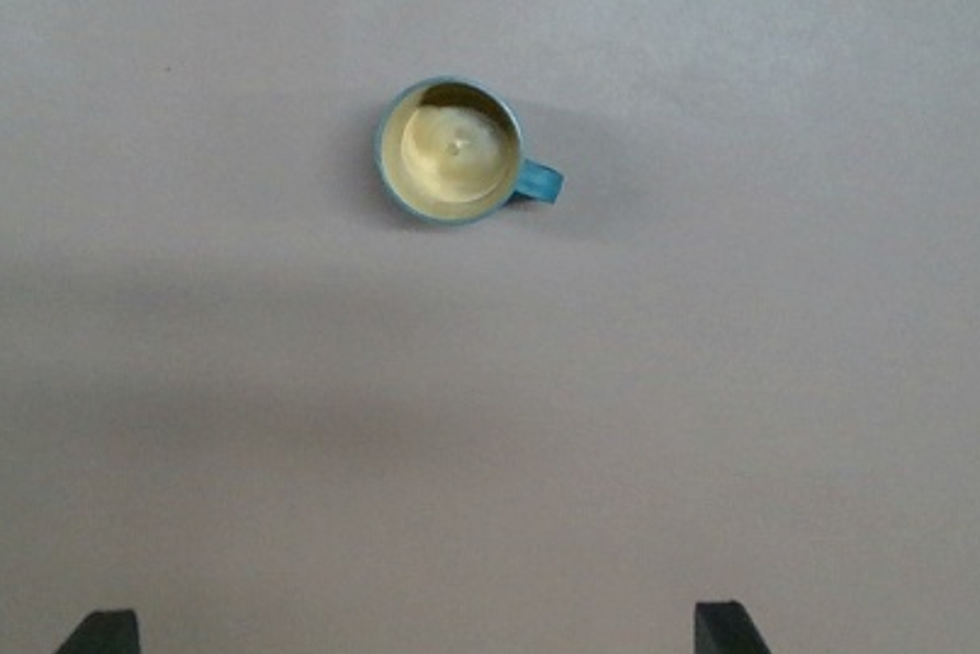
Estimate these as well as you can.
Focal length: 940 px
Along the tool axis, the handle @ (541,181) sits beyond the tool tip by 428 millimetres.
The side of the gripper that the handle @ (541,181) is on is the right.
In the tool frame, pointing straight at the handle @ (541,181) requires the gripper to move up.
